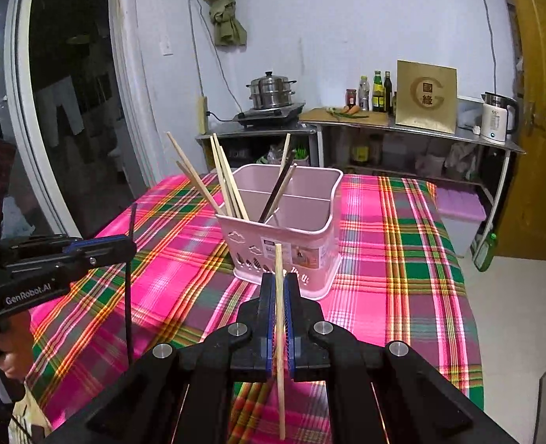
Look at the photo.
1. Tell me the distance between point [473, 274] and point [429, 326]. Measure in m. Number only.
1.24
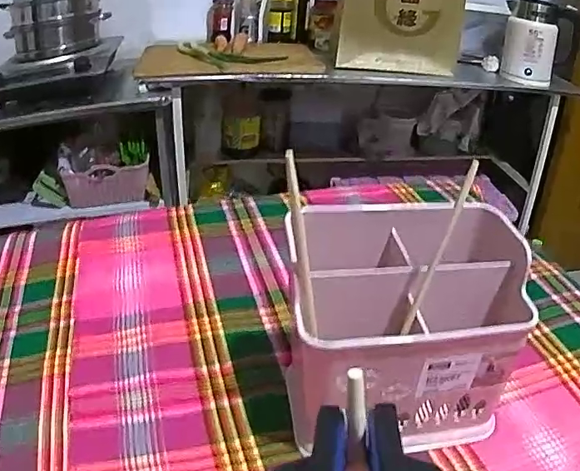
2. Tell me the distance between point [504, 244] and point [248, 46]. Measure in m. Number only.
1.14
